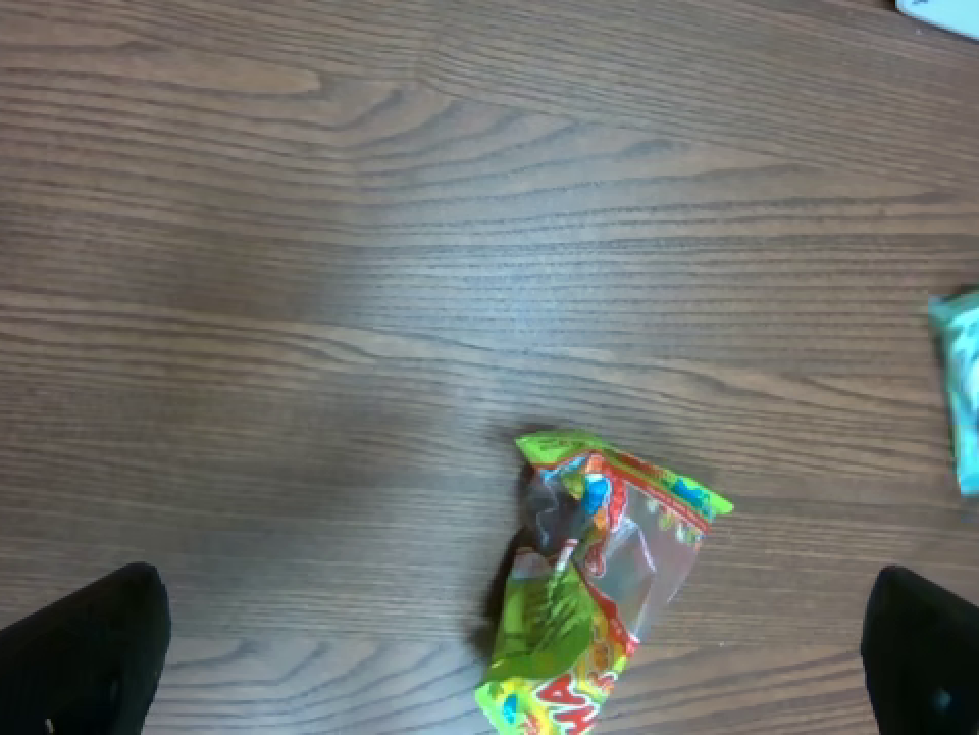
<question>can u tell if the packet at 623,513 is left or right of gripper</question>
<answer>right</answer>
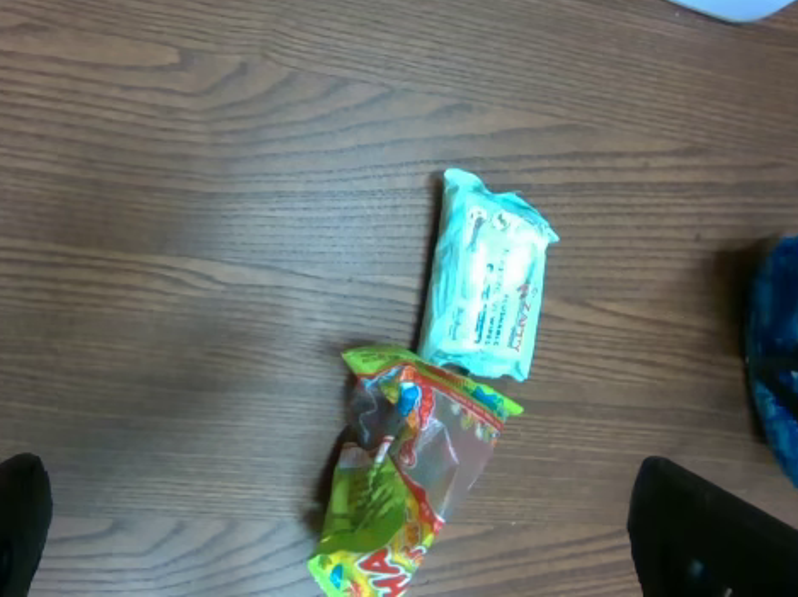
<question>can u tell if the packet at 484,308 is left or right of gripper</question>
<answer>right</answer>
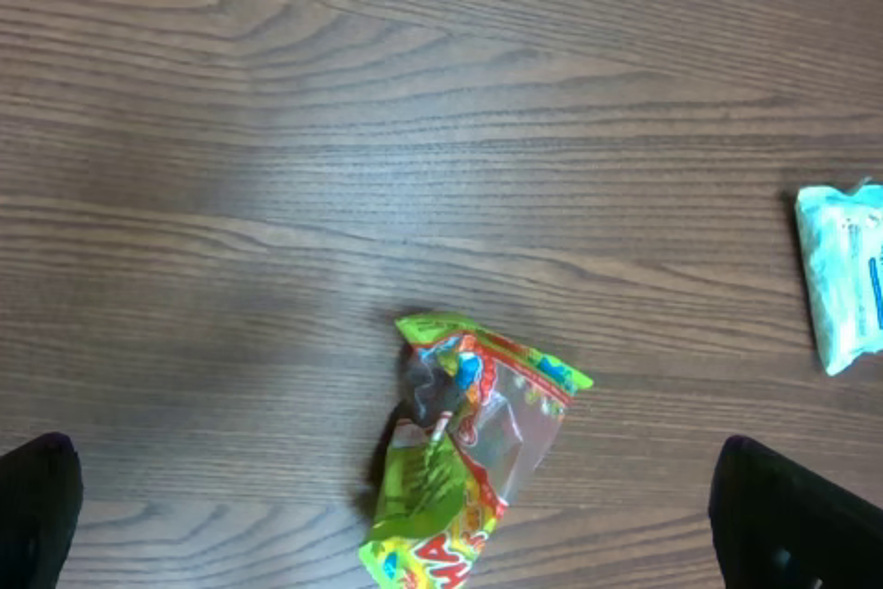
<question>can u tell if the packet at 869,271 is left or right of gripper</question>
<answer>right</answer>
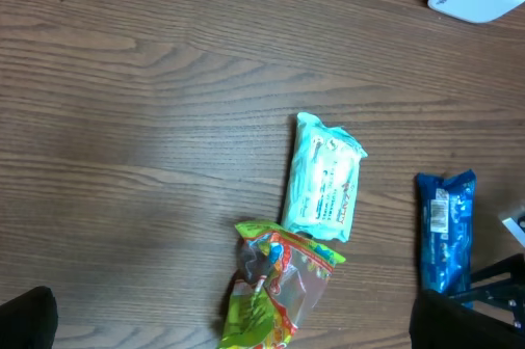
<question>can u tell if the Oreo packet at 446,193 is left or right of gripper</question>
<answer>right</answer>
